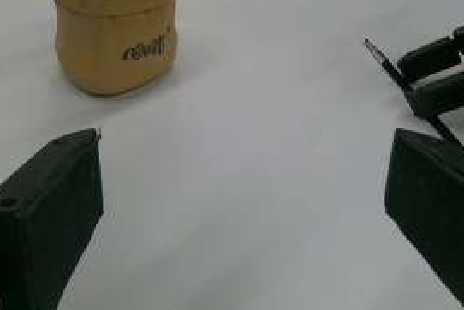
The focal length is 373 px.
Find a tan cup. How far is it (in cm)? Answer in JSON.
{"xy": [115, 17], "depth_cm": 21.8}
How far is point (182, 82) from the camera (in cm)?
27.4
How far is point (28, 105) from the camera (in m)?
0.243
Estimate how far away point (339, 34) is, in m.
0.347
